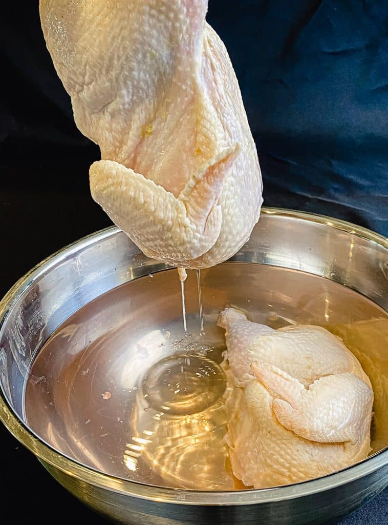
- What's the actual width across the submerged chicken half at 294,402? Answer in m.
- 0.149 m.
